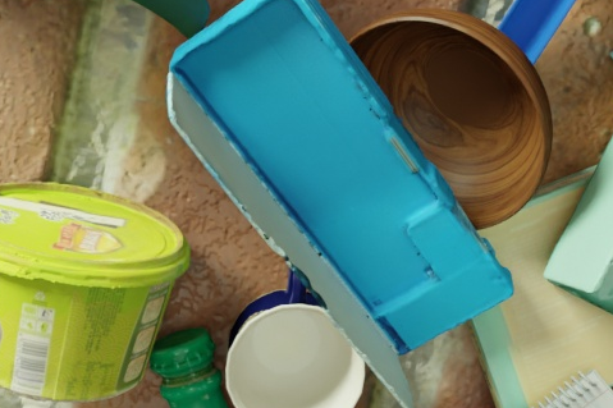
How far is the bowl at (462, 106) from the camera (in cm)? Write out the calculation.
Edges: (388, 17), (521, 208)
Physical size ≈ 14.7 cm
Apparent size = √((521 − 388)² + (208 − 17)²) = 233 px
Focal length ≈ 1170 px
Distance from the camera = focal length × physical size ÷ apparent size = 1170 × 14.7 ÷ 233 = 73.8 cm
